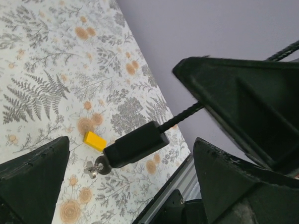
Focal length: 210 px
In camera coordinates, the black lock at (135, 144) has a depth of 6 inches.
The spot at pixel (56, 11) has a depth from the camera of 20 inches.
Of the spot at pixel (169, 164) and the spot at pixel (271, 212), the one sitting further away is the spot at pixel (169, 164).
A straight line from the black lock at (135, 144) to the spot at pixel (146, 57) would be 27 inches long.
From the viewpoint of this photo, the spot at pixel (175, 196) is 23 inches away.
The camera depth at the spot at pixel (146, 57) is 31 inches.
In camera coordinates, the spot at pixel (166, 40) has a depth of 29 inches.
